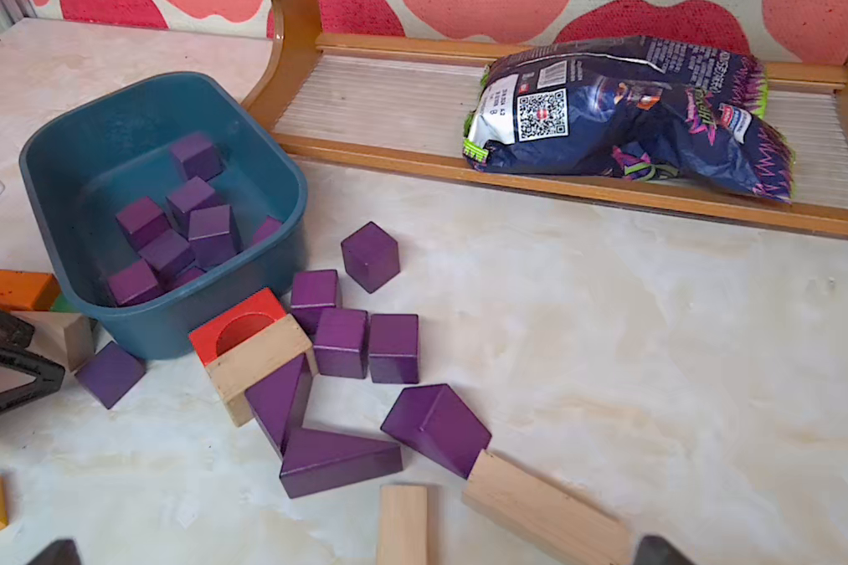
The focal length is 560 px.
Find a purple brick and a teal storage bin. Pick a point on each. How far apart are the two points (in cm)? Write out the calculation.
Purple brick: pixel (433, 421), depth ≈ 29.9 cm
Teal storage bin: pixel (98, 159), depth ≈ 49.5 cm
Gap across the image ≈ 31.0 cm
Depth gap = 49.5 − 29.9 = 19.6 cm
Distance = √(gap across the image² + depth gap²) = √(31.0² + 19.6²) = 36.7 cm
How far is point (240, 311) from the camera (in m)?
0.360
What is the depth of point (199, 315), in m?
0.351
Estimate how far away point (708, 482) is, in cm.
28.8
